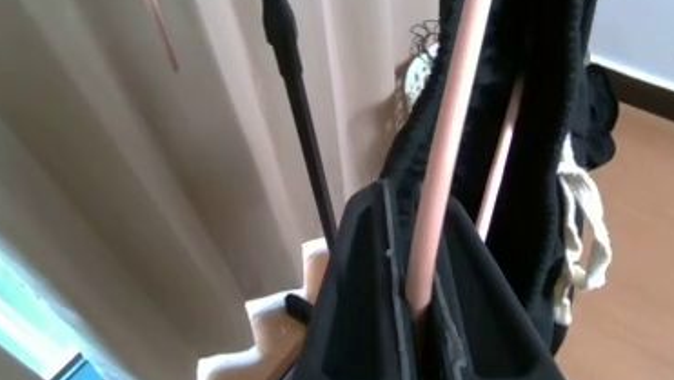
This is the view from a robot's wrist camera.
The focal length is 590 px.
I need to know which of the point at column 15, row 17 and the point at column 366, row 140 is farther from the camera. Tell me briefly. The point at column 366, row 140, by depth.
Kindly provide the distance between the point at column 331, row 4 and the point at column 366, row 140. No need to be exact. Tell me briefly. About 0.4 m apart.
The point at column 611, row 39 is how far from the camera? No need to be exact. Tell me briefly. That's 1.5 m.
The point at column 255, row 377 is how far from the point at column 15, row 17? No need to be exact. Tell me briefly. approx 0.9 m
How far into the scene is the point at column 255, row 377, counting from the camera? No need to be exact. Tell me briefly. I'd estimate 1.2 m.
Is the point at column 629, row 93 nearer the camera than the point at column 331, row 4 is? Nope.
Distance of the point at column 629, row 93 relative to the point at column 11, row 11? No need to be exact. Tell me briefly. Roughly 1.5 m in a straight line.
